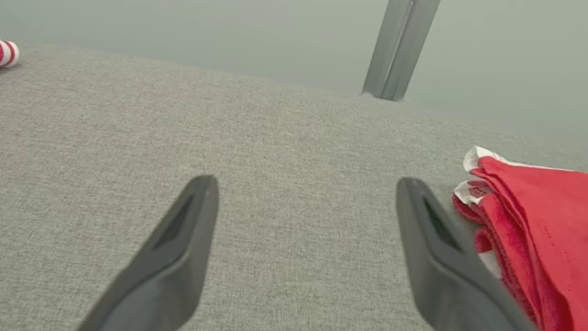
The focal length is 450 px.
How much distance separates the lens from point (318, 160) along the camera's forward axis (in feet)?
1.066

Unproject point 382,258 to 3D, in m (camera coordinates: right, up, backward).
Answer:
(0.051, -0.053, -0.255)

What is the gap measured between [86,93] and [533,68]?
0.692 metres

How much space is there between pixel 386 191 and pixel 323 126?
8.9 centimetres

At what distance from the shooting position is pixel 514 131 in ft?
1.480

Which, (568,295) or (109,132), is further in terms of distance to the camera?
(109,132)

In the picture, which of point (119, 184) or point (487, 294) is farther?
point (119, 184)

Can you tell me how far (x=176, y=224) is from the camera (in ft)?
0.295

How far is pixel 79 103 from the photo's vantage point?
1.103 feet

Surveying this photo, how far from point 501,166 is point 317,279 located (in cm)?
14.1

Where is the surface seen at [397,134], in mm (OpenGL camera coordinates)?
(90, 27, -384)

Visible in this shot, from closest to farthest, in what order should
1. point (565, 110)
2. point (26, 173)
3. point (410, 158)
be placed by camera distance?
point (26, 173), point (410, 158), point (565, 110)

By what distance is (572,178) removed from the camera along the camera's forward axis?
0.283 meters

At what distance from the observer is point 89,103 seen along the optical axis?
338 mm

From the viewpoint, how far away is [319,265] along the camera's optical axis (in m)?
0.244

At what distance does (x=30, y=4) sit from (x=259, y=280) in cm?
68.7

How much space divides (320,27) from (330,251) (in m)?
0.529

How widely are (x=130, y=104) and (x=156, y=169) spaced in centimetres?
9.0

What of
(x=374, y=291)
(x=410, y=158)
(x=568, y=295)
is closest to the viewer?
(x=568, y=295)

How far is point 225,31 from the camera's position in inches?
28.14

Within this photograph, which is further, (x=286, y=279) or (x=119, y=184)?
(x=119, y=184)

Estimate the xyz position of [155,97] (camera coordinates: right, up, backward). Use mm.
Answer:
(-112, 56, -364)

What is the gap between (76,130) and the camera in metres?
0.306
